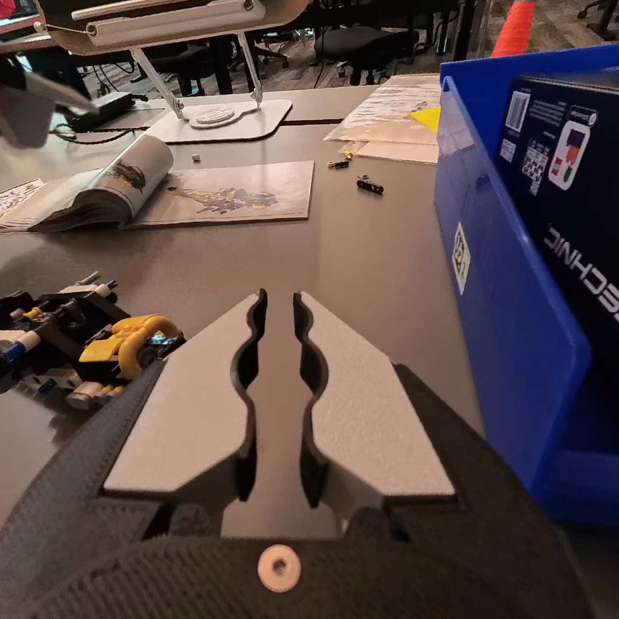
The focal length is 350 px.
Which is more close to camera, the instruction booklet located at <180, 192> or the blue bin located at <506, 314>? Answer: The blue bin
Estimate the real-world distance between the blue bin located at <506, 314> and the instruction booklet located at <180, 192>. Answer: 36.8 centimetres
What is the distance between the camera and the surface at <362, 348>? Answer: 10.0 centimetres
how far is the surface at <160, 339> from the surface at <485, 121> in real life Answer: 29.6 centimetres
